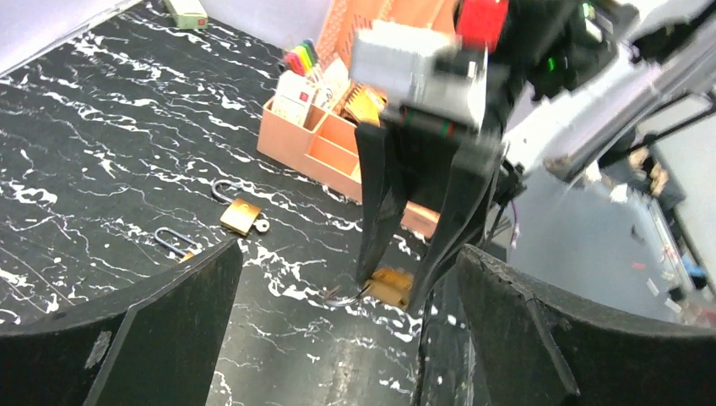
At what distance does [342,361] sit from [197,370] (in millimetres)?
364

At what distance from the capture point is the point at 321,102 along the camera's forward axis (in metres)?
0.64

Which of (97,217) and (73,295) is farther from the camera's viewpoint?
(97,217)

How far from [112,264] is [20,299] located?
0.09 metres

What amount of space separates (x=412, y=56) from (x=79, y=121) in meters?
0.56

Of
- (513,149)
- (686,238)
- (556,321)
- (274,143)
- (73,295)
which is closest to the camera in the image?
(556,321)

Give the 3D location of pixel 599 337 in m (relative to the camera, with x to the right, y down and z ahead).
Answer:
(0.043, 0.023, 0.063)

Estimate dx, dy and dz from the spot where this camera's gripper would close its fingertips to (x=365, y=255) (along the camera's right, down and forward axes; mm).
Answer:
(12, 16, 109)

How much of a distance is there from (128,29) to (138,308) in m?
0.80

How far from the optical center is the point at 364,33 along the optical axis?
169 mm

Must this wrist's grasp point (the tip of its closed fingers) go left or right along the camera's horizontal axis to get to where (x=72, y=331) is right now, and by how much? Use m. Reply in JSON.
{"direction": "left", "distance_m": 0.045}

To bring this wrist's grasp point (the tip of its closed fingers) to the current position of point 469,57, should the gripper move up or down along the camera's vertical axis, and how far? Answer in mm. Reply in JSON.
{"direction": "up", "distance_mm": 83}

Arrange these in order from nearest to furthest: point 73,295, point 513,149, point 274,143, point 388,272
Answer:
point 388,272 → point 73,295 → point 513,149 → point 274,143

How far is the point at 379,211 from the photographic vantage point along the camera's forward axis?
0.814 ft

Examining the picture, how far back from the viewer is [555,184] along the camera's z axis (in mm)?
832

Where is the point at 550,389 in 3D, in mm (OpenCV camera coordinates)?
(43, 40, 79)

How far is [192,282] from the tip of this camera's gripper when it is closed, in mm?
62

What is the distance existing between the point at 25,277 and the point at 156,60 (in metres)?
0.43

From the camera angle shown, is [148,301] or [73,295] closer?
[148,301]

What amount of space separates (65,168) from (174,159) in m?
0.13

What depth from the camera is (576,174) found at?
839 mm

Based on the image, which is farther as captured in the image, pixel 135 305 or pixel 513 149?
pixel 513 149

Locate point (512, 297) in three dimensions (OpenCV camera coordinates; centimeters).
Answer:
(4.3, 2.4, 9.6)

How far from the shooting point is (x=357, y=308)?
1.617 feet

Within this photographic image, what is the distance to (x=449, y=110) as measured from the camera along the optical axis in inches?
7.76

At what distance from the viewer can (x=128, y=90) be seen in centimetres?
59.2

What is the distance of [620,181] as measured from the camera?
2.29m
